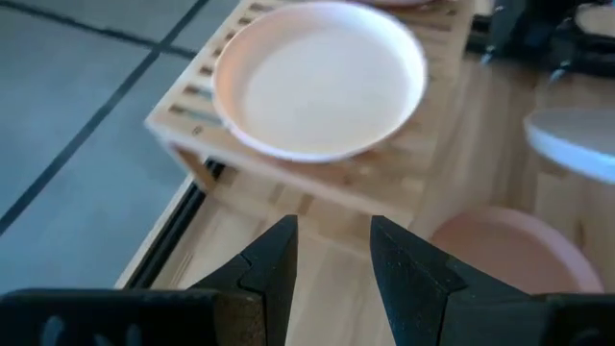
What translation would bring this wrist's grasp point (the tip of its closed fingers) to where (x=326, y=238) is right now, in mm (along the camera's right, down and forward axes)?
(11, 60, 280)

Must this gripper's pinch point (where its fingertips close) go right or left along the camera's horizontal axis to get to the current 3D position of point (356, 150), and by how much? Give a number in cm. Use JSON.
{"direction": "right", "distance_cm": 2.4}

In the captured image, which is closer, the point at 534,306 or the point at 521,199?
the point at 534,306

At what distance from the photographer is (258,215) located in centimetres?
41.4

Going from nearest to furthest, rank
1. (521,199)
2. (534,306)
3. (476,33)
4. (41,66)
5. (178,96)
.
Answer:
1. (534,306)
2. (178,96)
3. (521,199)
4. (476,33)
5. (41,66)

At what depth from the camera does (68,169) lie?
4.954 feet

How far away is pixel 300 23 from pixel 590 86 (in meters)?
0.469

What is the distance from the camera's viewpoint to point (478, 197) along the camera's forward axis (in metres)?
0.406

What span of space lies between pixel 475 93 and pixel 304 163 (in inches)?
14.69

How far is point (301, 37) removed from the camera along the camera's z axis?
32.4 cm

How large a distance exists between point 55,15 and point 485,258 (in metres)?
2.937

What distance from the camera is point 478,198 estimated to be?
1.329 feet

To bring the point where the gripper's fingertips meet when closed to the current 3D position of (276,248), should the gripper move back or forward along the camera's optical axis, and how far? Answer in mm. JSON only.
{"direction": "back", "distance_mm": 33}

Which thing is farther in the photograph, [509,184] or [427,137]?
[509,184]

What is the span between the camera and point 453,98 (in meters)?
0.486

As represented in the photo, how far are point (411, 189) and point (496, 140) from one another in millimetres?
289

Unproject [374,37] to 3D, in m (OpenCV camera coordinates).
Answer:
(0.065, -0.137, 0.309)

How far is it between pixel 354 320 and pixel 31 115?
2153 mm

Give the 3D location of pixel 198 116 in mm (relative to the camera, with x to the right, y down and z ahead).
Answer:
(-102, -54, 286)

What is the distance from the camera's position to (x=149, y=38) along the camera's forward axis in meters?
1.955

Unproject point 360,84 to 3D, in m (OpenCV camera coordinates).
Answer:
(0.048, -0.085, 0.288)

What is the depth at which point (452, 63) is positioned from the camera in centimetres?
29.2

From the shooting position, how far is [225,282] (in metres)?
0.061

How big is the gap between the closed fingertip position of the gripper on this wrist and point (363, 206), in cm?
13.8

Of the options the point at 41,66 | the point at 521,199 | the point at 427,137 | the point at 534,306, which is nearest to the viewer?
the point at 534,306

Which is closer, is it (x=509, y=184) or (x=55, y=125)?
(x=509, y=184)

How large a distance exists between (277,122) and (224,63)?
0.078 meters
